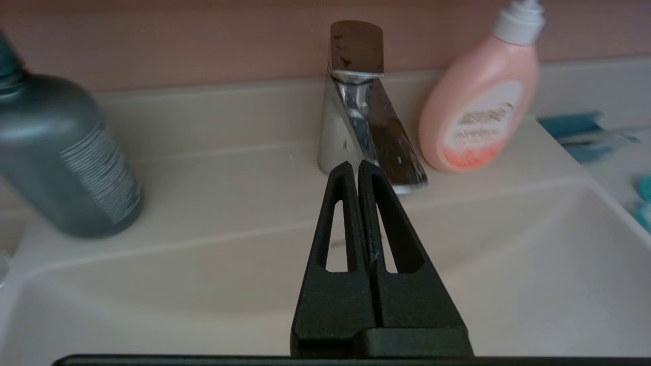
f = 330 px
The pink soap bottle near (480, 107) or the point at (579, 230), farther from camera? point at (579, 230)
So how far is the point at (616, 225) from the pink soap bottle near (480, 107) in millimeters? A rough figure will do. 208
Give me the depth of the point at (482, 41). Use millimeters. A rough figure will do. 284
Distance between the point at (161, 191) and the point at (203, 144) please
Use millimeters. A rough figure will do. 64
